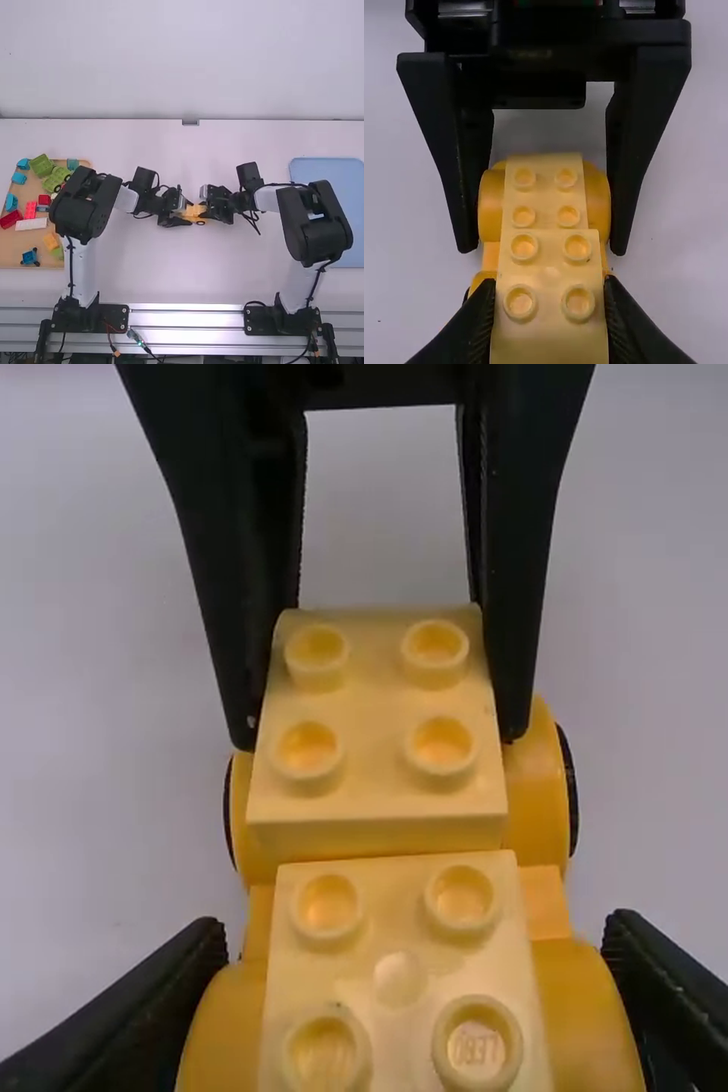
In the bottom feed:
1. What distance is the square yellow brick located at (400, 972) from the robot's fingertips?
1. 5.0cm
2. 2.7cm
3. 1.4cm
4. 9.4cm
2. 2.7cm
